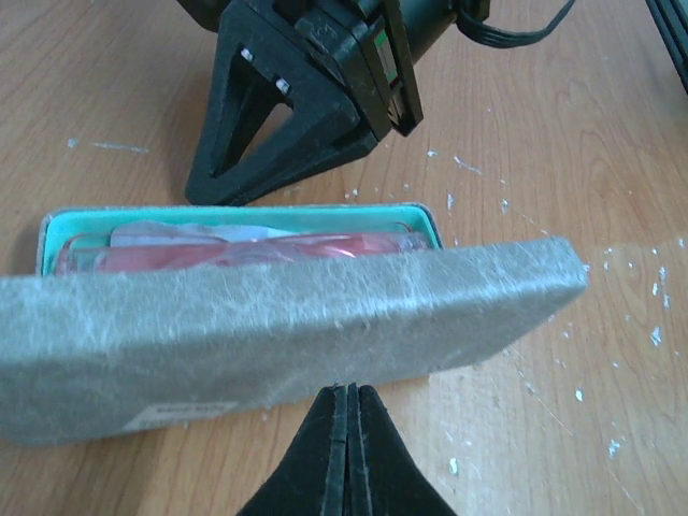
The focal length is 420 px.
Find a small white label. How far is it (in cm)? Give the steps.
Pixel: (166, 414)
Endpoints: (132, 420), (236, 403)
Size in pixels = sqrt((236 - 132)^2 + (420 - 403)^2) = 105 px
Real size ≈ 3.0 cm
Depth = focal length * real size / size in pixels = 420 * 3.0 / 105 = 12.0 cm
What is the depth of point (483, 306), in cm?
10.6
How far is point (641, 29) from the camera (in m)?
0.446
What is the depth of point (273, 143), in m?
0.158
